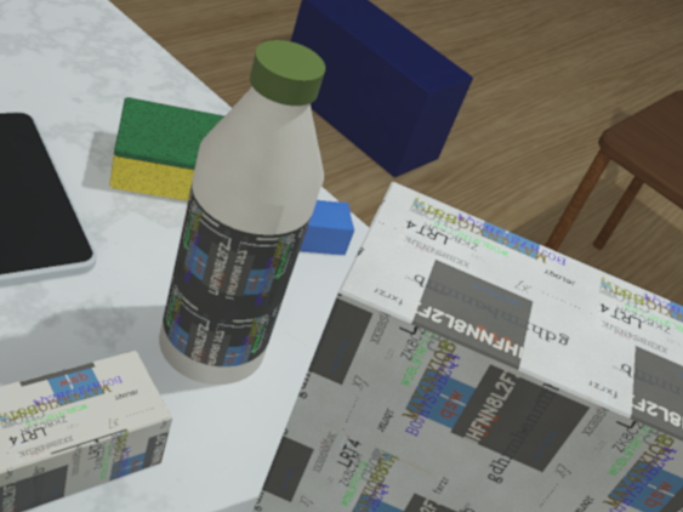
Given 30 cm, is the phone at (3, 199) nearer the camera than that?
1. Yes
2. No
2

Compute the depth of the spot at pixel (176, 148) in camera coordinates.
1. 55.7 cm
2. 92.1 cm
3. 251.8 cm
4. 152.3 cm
1

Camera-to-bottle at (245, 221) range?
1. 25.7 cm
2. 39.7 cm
2

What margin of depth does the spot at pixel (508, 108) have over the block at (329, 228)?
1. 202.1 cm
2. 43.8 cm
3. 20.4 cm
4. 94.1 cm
1

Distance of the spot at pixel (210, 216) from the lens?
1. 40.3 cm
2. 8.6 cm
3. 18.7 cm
1

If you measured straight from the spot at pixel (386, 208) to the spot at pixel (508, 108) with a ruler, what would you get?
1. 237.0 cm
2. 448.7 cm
1

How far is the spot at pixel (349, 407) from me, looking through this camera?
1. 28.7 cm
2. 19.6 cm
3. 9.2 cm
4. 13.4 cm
1

